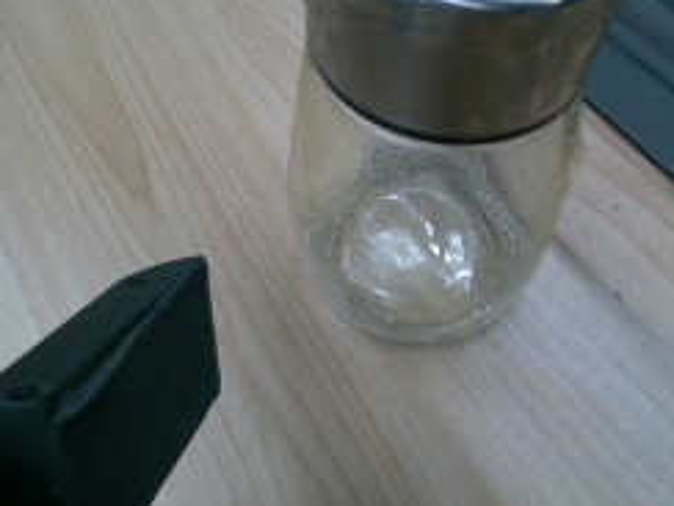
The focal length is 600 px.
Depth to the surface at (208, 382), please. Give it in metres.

0.092

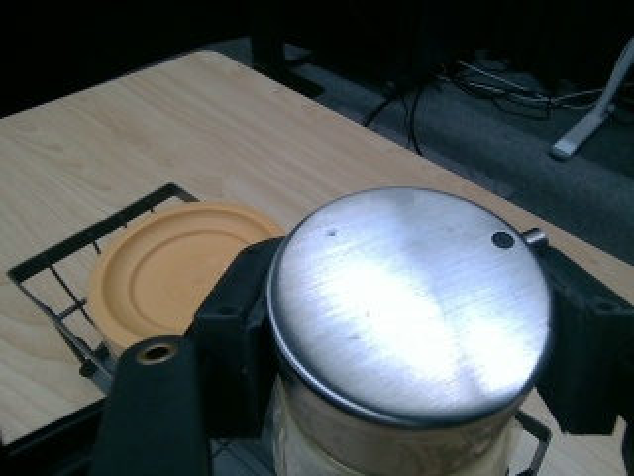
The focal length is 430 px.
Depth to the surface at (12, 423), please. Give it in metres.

0.265

